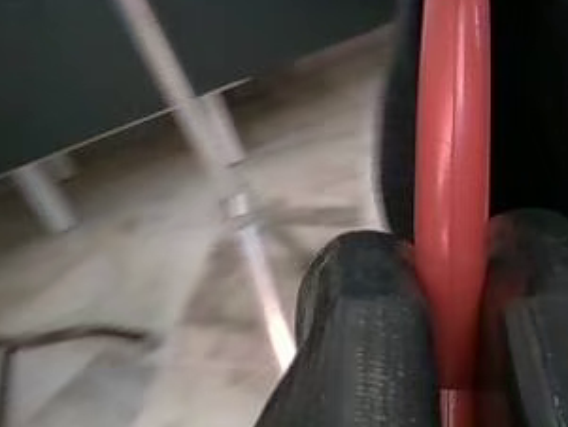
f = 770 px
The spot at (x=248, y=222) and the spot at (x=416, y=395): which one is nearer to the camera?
spot at (x=416, y=395)

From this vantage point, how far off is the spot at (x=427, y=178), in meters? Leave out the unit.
0.091

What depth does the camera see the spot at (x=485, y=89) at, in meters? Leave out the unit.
0.093

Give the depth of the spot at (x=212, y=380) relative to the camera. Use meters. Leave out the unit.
1.135

